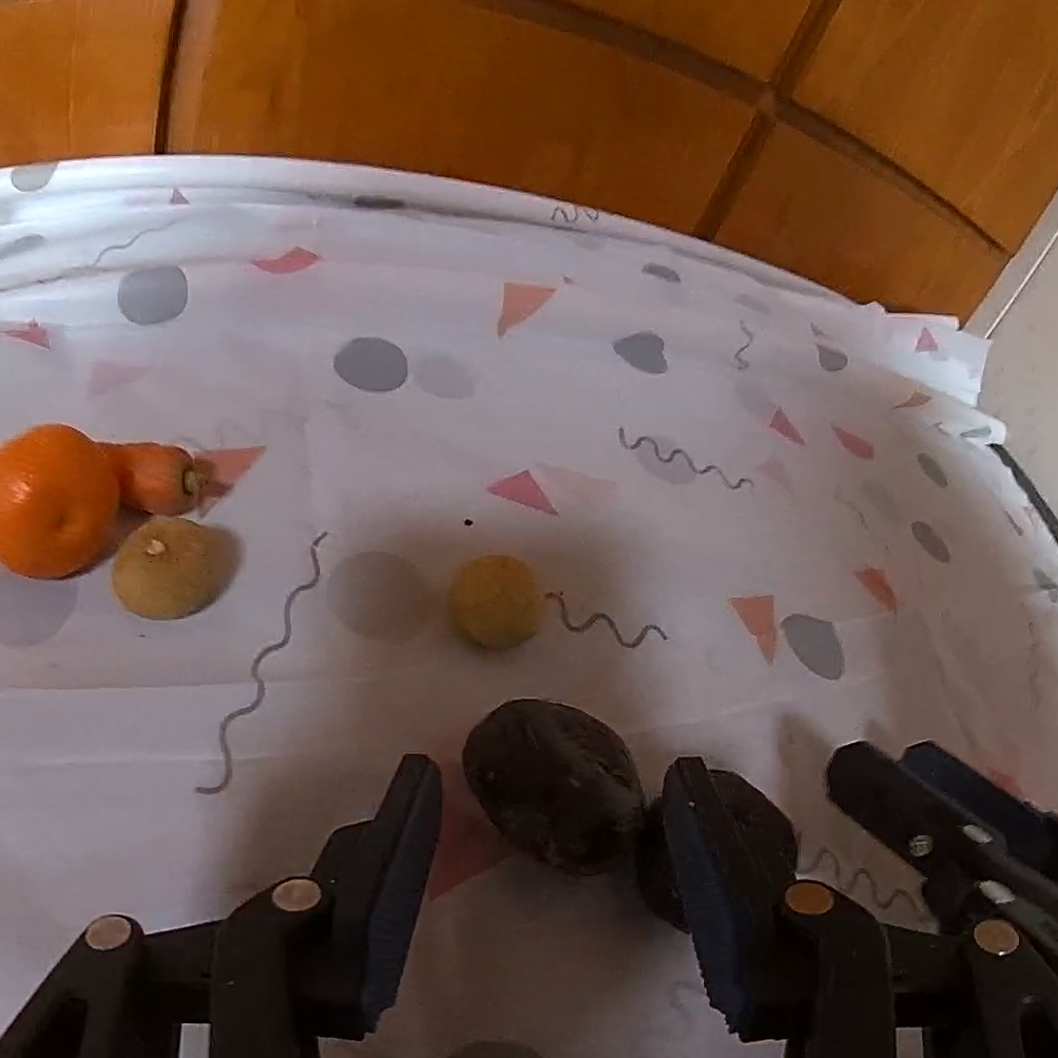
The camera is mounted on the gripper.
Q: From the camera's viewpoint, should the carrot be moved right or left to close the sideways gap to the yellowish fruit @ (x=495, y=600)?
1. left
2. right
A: 2.
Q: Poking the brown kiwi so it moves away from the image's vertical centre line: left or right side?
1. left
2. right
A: 2.
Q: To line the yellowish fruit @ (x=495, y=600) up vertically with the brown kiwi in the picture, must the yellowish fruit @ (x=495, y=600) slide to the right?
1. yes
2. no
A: 2.
